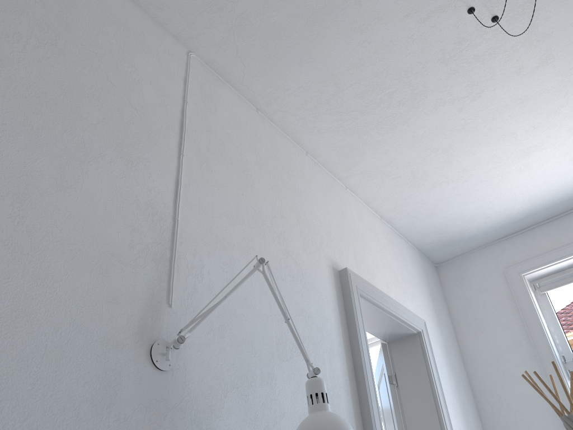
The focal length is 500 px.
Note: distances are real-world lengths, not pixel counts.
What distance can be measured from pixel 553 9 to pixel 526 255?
197 cm

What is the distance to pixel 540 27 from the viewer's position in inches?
95.4

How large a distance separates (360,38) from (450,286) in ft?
7.78

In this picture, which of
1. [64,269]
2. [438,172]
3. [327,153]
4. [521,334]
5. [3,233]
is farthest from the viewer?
[521,334]

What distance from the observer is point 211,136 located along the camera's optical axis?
2215 millimetres

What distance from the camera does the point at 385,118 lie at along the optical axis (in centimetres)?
283

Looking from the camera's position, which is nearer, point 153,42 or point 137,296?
point 137,296

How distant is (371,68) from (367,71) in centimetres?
3

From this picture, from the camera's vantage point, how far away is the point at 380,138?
295 centimetres

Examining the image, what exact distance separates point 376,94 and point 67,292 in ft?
6.38

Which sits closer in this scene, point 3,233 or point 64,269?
point 3,233

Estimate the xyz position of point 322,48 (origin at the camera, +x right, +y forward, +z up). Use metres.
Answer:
(0.18, 2.43, 0.83)

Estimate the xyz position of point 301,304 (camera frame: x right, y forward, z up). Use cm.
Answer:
(7, 222, -38)

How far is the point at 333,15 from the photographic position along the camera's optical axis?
7.53 feet

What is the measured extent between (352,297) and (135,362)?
4.56 ft

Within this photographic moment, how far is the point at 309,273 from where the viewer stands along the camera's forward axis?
94.3 inches

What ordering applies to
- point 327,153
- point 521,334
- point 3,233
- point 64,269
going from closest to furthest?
point 3,233 < point 64,269 < point 327,153 < point 521,334

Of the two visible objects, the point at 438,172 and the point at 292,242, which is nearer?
the point at 292,242

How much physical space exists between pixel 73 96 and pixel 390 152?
1.96m

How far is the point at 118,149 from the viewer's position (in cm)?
170

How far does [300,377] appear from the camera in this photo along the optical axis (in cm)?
198

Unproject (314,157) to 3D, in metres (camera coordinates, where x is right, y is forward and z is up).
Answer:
(0.17, 3.05, 0.38)

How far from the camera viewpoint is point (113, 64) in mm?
1877
